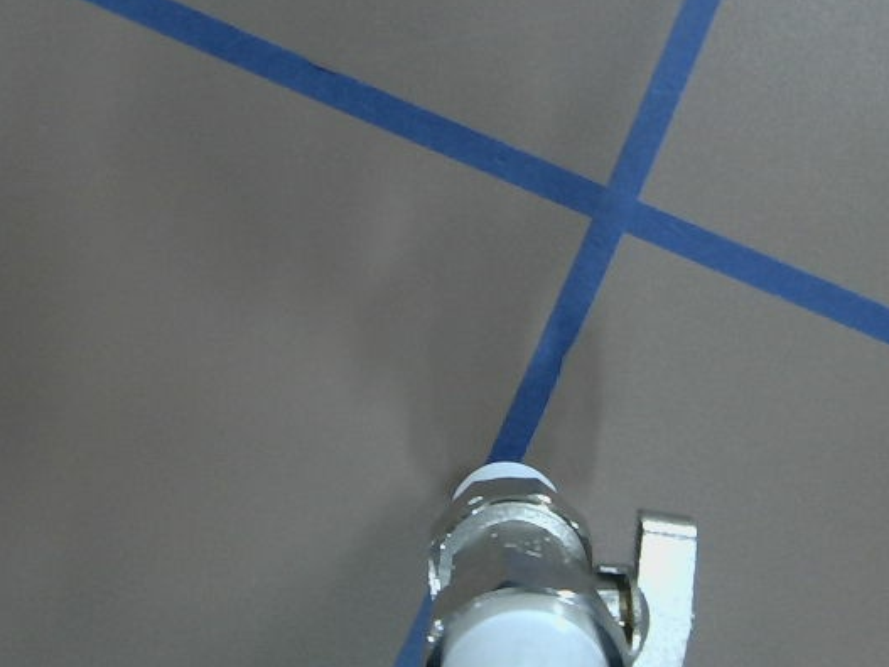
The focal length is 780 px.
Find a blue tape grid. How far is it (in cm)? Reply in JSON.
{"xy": [614, 206], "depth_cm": 23.3}
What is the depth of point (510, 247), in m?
0.234
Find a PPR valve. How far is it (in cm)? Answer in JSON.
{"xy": [528, 620], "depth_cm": 14.3}
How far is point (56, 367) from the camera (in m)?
0.238
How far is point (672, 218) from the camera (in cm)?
23.3
